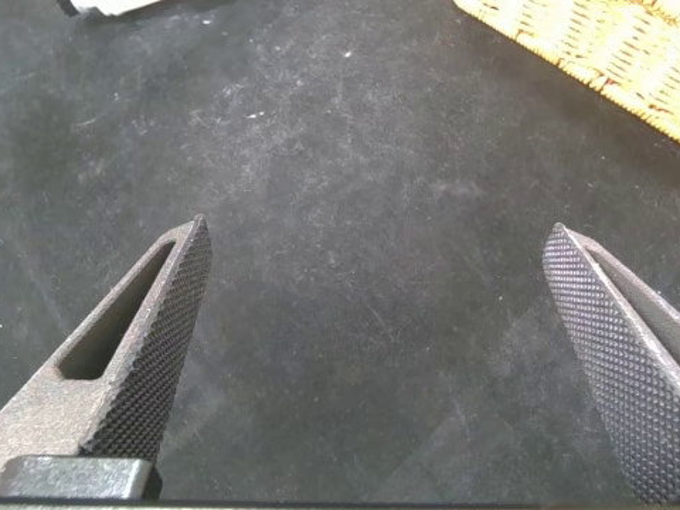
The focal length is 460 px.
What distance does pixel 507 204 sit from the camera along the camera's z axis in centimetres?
25.1

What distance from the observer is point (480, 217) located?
250 millimetres

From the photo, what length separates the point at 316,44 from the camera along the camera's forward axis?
0.315 m

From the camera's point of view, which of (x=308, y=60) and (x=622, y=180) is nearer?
(x=622, y=180)

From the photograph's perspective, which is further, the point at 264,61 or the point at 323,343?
the point at 264,61

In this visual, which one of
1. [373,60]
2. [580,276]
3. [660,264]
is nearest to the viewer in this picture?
[580,276]

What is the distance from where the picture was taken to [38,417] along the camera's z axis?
0.079 m

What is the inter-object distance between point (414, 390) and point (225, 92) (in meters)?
0.227

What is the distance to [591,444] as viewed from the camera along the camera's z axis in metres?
0.203

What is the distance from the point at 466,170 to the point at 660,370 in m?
0.194

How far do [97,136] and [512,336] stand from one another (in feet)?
0.963

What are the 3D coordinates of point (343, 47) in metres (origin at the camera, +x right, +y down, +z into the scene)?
(0.002, -0.139, 0.309)

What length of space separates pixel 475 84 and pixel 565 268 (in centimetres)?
19.8

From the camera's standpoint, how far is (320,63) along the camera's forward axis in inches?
12.10

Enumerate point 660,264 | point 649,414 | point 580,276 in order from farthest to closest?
point 660,264
point 580,276
point 649,414

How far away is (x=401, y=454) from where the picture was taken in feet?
0.700

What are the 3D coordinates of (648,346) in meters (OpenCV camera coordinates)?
(0.058, 0.017, 0.085)

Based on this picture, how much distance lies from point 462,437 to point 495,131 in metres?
0.170

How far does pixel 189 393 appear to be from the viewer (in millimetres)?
239

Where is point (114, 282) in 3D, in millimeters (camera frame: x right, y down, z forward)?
(-133, 16, 270)

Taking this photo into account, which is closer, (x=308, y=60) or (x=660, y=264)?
(x=660, y=264)

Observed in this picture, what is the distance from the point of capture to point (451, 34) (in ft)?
0.979
